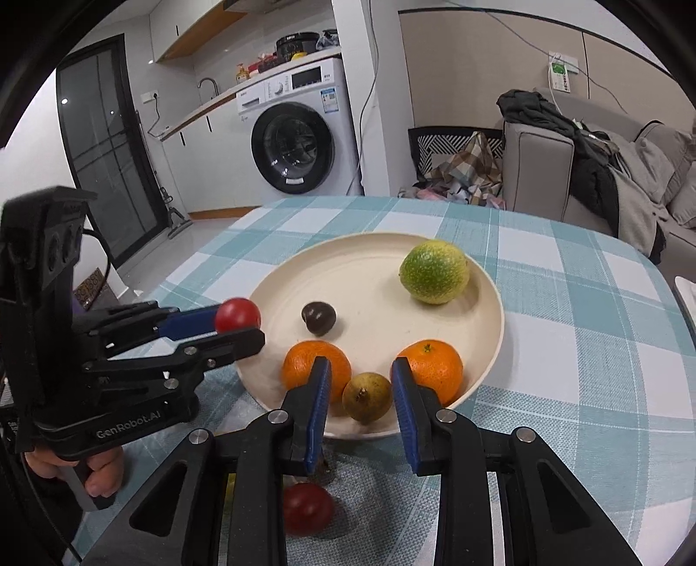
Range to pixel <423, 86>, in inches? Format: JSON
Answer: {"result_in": 41.4}
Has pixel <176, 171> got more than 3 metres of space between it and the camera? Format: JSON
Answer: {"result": false}
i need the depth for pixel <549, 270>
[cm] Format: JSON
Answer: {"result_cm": 21.7}
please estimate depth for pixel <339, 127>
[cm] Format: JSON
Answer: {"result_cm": 91.0}
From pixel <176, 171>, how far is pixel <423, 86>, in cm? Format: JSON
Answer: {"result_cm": 179.9}
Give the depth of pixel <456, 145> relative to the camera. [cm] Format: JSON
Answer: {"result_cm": 119.1}
